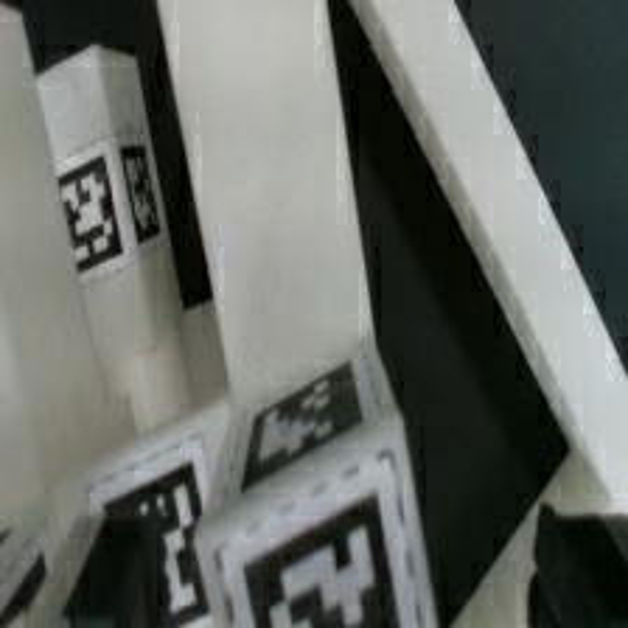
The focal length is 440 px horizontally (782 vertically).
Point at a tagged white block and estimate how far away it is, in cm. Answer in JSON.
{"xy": [332, 539], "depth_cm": 6.2}
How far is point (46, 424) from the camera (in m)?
0.097
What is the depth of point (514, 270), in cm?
15.8
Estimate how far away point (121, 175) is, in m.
0.159
